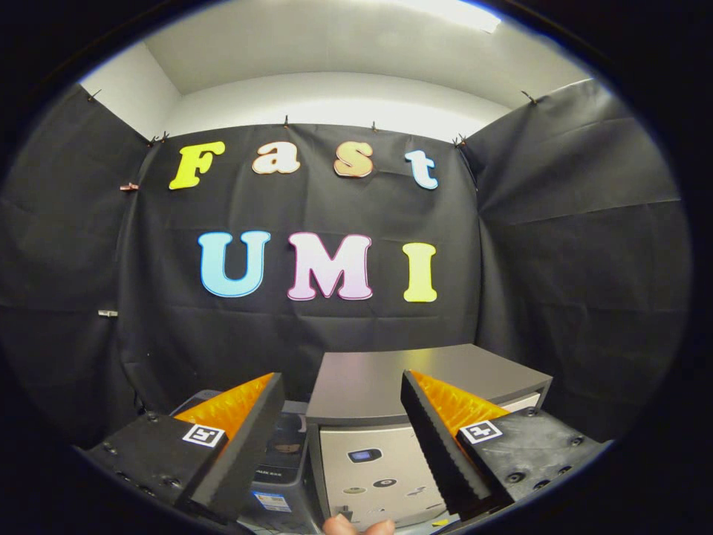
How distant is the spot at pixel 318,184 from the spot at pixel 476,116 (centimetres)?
Approx. 140.4 centimetres
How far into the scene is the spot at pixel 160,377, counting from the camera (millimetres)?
Approx. 734 millimetres
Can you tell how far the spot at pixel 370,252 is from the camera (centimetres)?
Approx. 104.5 centimetres
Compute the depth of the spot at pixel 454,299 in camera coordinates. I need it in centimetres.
Approx. 102.8 centimetres
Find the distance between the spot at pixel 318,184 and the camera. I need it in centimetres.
Approx. 105.0 centimetres
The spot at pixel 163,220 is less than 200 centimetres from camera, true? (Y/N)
Y
